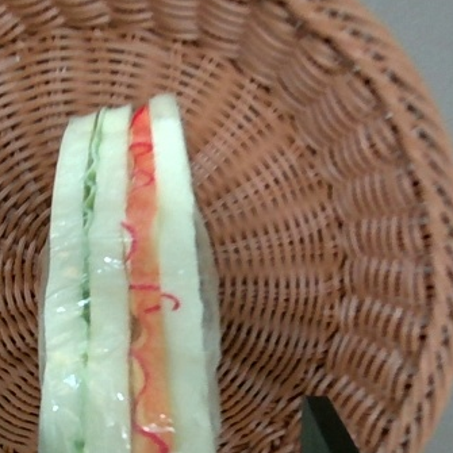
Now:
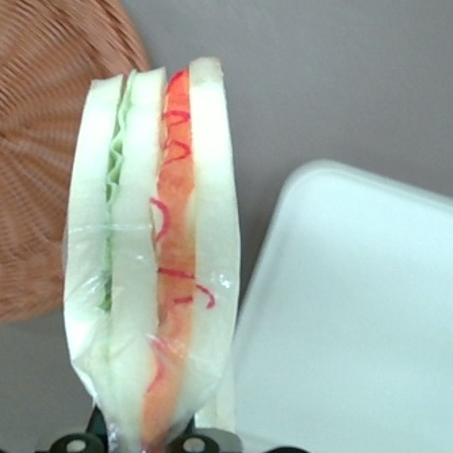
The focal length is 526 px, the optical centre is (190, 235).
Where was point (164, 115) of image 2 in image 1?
moved
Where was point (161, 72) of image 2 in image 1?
moved
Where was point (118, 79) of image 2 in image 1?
moved
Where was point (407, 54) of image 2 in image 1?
out of view
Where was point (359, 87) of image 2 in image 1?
out of view
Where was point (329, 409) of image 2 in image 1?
out of view
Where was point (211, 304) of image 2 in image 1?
moved
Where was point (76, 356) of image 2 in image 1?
moved
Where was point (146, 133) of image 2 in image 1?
moved
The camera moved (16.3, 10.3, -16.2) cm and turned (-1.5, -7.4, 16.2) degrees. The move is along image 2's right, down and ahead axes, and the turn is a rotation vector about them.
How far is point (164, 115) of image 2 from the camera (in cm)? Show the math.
Same point in image 1: it moved, so can't triangulate
Depth ~ 18.2 cm
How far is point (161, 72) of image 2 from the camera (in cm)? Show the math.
Same point in image 1: it moved, so can't triangulate
Depth ~ 19.7 cm
